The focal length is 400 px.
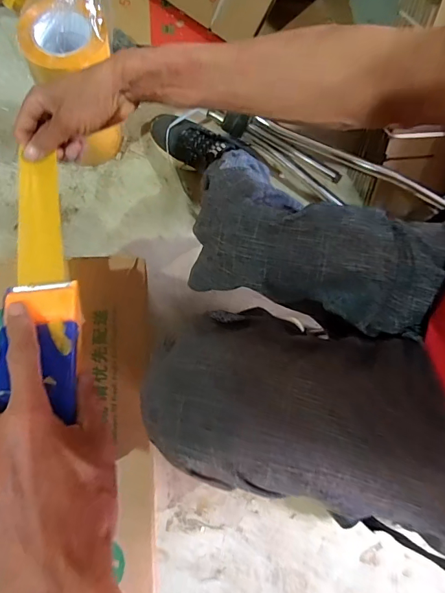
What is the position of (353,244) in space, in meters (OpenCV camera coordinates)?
(0.118, -0.057, 0.401)

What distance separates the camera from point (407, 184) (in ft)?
2.448

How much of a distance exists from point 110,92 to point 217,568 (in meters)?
0.727

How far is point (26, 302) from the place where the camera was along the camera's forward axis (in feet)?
0.976

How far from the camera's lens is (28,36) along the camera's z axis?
17.79 inches

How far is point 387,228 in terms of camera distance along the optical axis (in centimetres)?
41.4

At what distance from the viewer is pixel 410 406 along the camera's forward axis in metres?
0.361

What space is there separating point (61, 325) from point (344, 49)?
317mm

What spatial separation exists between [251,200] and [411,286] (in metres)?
0.167

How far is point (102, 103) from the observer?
347 mm

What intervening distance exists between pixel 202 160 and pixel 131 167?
0.579 ft

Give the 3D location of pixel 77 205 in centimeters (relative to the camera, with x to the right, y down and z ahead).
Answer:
(-29.5, -19.0, 74.6)

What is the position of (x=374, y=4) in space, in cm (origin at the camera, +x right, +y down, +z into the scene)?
(37.7, -74.8, 97.1)

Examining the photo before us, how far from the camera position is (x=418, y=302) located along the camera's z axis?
0.411 m

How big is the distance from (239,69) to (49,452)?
0.331m

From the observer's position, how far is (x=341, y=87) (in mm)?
332

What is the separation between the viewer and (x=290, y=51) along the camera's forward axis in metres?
0.326
